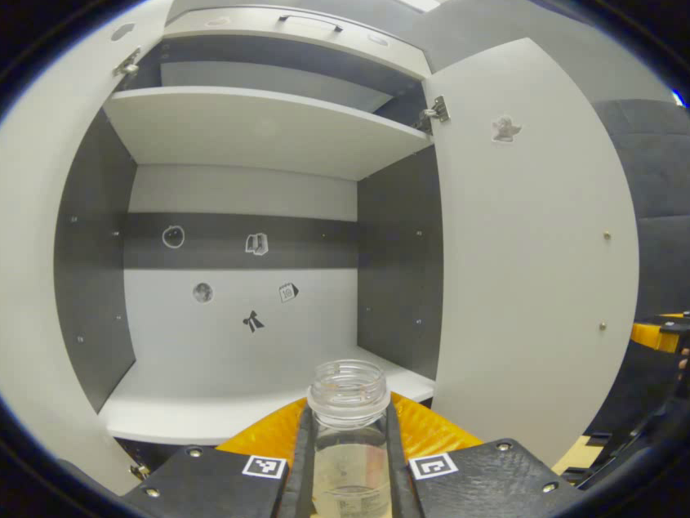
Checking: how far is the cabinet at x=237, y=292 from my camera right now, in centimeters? Close to 49.0 centimeters.
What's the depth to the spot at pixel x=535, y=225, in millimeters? 243 millimeters.
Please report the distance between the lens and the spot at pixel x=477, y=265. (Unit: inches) The depth is 12.6 inches.
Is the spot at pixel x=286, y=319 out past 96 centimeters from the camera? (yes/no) No
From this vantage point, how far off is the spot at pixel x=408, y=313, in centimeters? Roughly 45.0 centimeters.
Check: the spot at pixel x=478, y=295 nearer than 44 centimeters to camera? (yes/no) Yes
